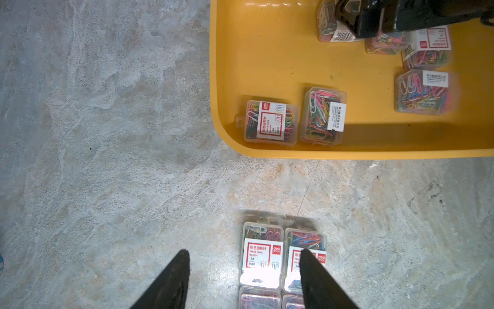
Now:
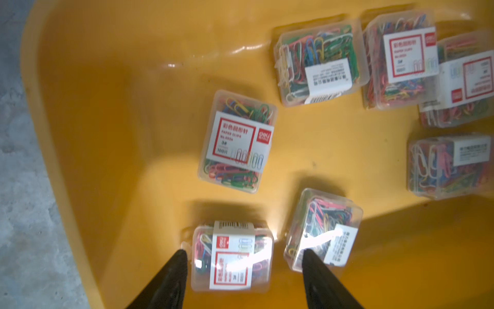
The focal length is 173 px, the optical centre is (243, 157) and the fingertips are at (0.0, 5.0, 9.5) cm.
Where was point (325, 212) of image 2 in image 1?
[322, 98]
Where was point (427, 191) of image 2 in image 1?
[407, 106]
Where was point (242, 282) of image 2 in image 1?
[278, 135]
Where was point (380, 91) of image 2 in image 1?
[375, 39]
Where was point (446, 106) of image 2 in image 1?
[417, 50]
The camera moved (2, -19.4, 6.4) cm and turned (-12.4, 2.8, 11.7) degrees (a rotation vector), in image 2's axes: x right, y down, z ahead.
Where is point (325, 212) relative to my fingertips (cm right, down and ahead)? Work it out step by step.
Same point in image 1: (322, 98)
Lens distortion: small
Corrected for the turn = (322, 98) rotated by (12.4, -2.8, -11.7) degrees = (302, 38)
Parallax in y = 38 - 212 = -174 px
Pixels from centre = 38 - 157 = -119 px
Depth = (focal length * move down - pixels from centre * move ahead) / parallax = (173 * (-19.4) - (-119) * 6.4) / (-174) = (-3356.2 - (-761.6)) / (-174) = -2594.6 / (-174) = 14.9 cm
Right of the camera ≈ 7.0 cm
Down from the camera ≈ 4.4 cm
Offset = (right, down, depth) - fingertips = (7.0, 4.4, 14.9) - (0.0, 5.0, 9.5) = (7.0, -0.6, 5.4) cm
Between the fingers? no
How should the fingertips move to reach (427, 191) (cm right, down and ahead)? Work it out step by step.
Same point in image 1: (407, 106)
Lens distortion: small
Corrected for the turn = (407, 106) rotated by (12.4, -2.8, -11.7) degrees = (391, 30)
Parallax in y = 30 - 191 = -161 px
Pixels from centre = 30 - 157 = -127 px
Depth = (focal length * move down - pixels from centre * move ahead) / parallax = (173 * (-19.4) - (-127) * 6.4) / (-161) = (-3356.2 - (-812.8)) / (-161) = -2543.4 / (-161) = 15.8 cm
Right of the camera ≈ 16.8 cm
Down from the camera ≈ 2.8 cm
Offset = (right, down, depth) - fingertips = (16.8, 2.8, 15.8) - (0.0, 5.0, 9.5) = (16.8, -2.2, 6.3) cm
Between the fingers? no
